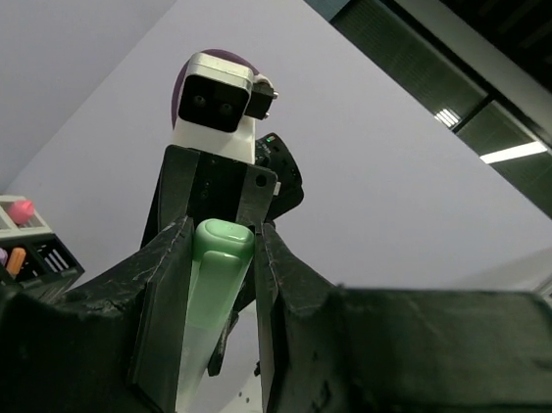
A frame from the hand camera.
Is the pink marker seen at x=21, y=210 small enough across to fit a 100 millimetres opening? yes
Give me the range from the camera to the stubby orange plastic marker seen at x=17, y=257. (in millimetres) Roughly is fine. 676 millimetres
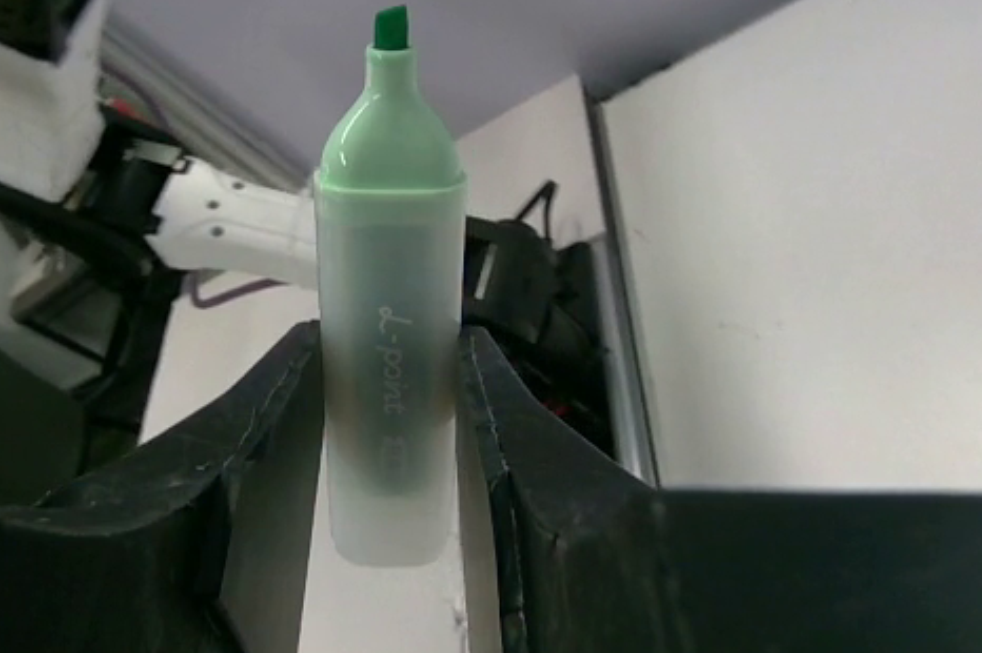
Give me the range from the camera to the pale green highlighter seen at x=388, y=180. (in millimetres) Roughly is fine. 127 millimetres
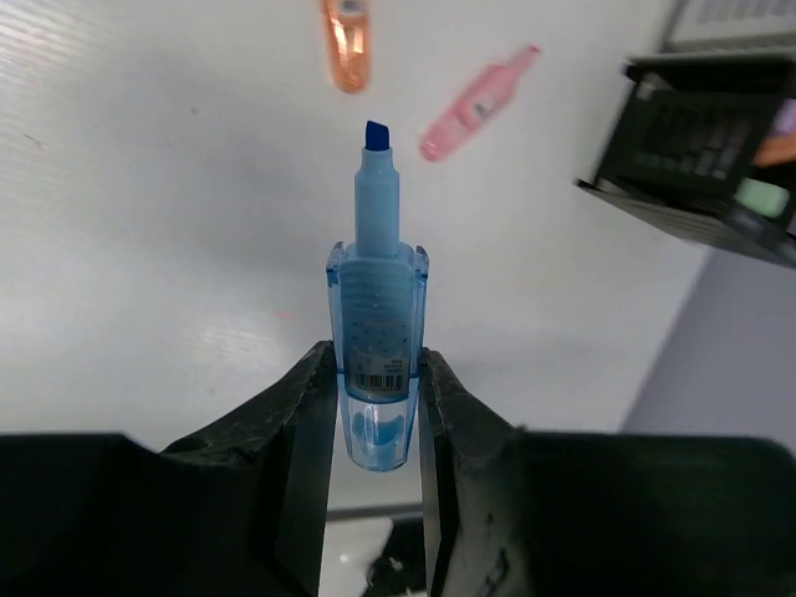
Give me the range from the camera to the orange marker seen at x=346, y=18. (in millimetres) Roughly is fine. 275 millimetres
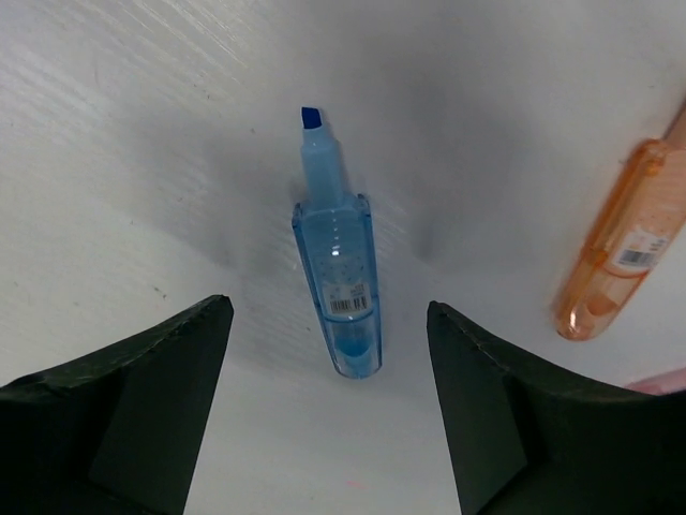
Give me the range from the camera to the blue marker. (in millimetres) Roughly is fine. 138 millimetres
